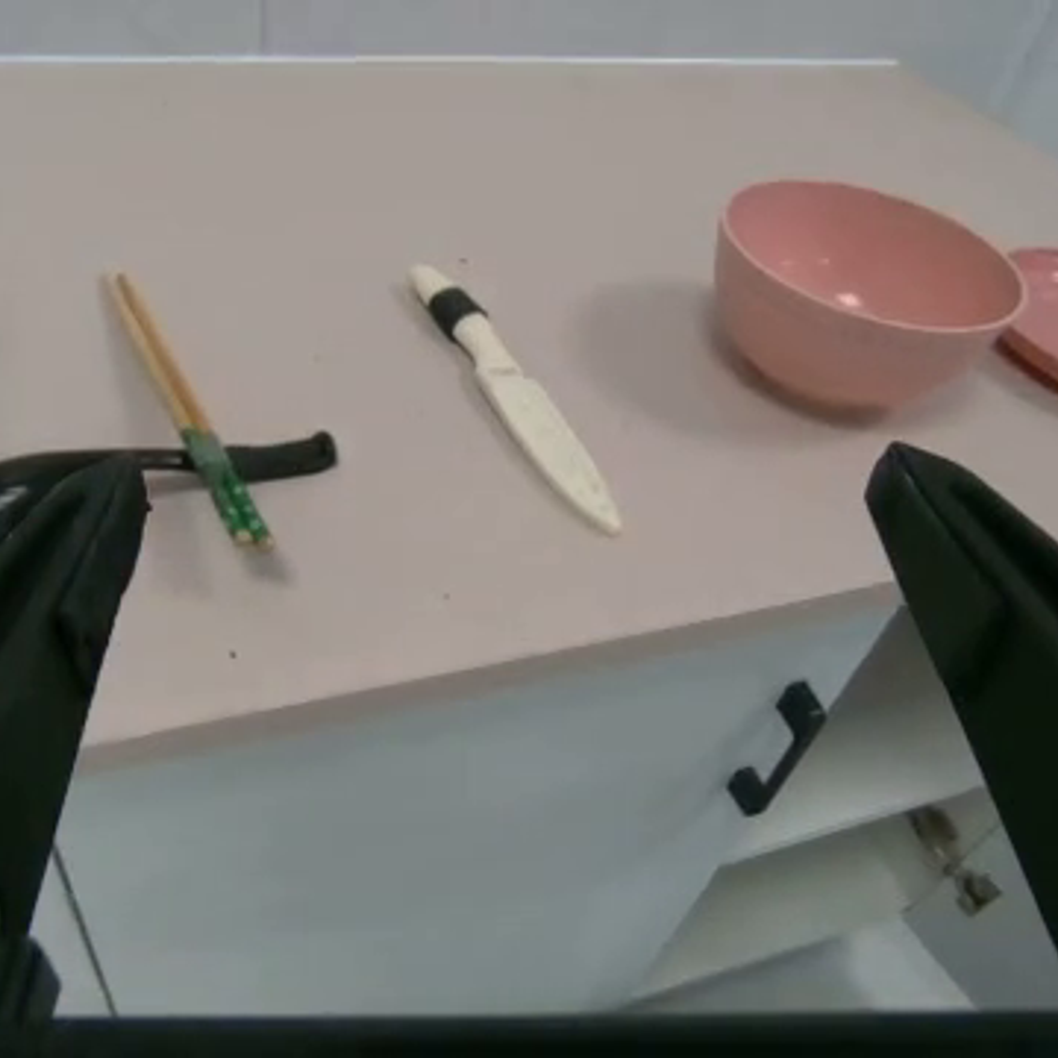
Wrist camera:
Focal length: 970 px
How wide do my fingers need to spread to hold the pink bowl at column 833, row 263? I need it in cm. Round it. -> Approx. 12 centimetres
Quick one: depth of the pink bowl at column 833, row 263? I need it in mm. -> Approx. 533 millimetres
